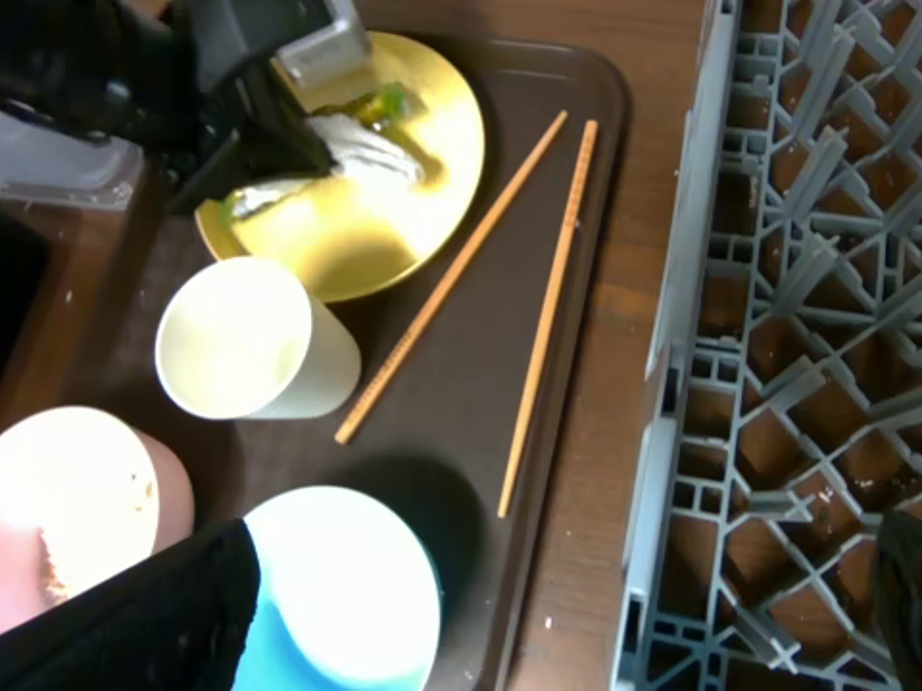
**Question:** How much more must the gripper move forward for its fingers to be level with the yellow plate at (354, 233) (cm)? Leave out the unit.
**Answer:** 30.0

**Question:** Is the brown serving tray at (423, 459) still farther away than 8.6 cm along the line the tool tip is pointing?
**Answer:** Yes.

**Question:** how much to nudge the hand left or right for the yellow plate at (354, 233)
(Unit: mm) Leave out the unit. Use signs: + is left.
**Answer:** 122

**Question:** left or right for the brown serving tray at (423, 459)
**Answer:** left

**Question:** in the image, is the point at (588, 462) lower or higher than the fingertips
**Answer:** Higher.

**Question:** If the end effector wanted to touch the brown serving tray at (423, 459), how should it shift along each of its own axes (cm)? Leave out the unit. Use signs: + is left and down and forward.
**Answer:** (7.1, 13.0, 21.2)

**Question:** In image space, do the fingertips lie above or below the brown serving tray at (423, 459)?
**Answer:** Below.

